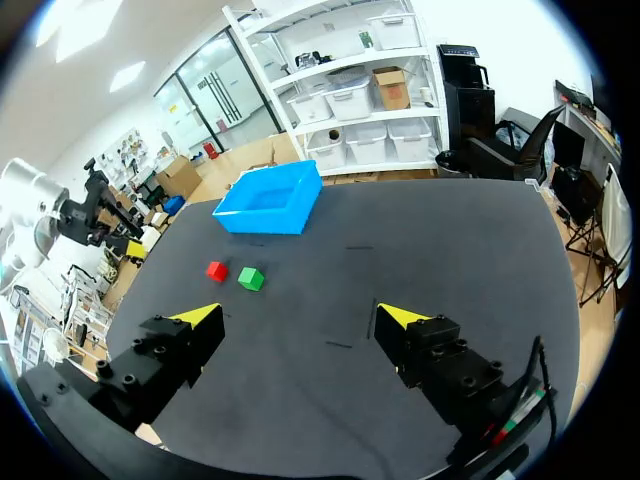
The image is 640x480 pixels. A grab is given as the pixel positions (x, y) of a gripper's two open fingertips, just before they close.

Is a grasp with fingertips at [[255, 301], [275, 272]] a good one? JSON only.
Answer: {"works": false, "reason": "misses"}

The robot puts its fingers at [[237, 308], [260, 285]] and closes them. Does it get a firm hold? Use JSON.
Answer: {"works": false, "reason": "finger_hits_object"}

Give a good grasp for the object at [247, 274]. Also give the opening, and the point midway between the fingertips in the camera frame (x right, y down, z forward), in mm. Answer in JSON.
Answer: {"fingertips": [[242, 292], [265, 270]], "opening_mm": 59, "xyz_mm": [-98, 86, 370]}

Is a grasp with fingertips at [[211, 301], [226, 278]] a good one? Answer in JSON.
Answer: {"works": false, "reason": "misses"}

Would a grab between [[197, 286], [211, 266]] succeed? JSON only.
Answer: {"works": false, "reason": "misses"}

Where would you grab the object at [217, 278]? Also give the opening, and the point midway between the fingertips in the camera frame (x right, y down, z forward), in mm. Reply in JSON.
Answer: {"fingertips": [[213, 285], [224, 263]], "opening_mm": 56, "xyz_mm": [-191, 87, 420]}

